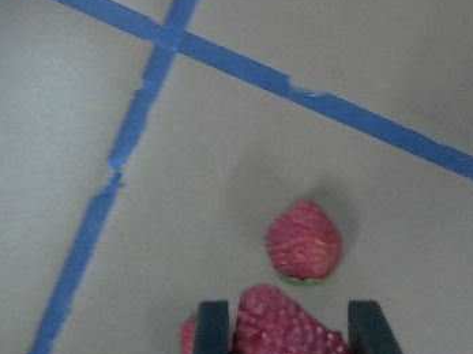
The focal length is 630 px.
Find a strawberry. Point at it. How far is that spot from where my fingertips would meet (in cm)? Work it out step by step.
Where the fingertips would meet: at (288, 341), depth ≈ 16.0 cm
Strawberry: at (303, 241), depth ≈ 25.1 cm
Ahead = object depth − fingertip depth = 25.1 − 16.0 = 9.1 cm
Right of the fingertips ≈ 1.3 cm
Down from the fingertips ≈ -0.7 cm
Distance = √(ahead² + right² + down²) = √(9.1² + 1.3² + (-0.7)²) = 9.2 cm
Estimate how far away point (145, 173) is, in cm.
27.6
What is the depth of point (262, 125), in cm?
27.5
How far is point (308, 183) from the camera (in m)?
0.279
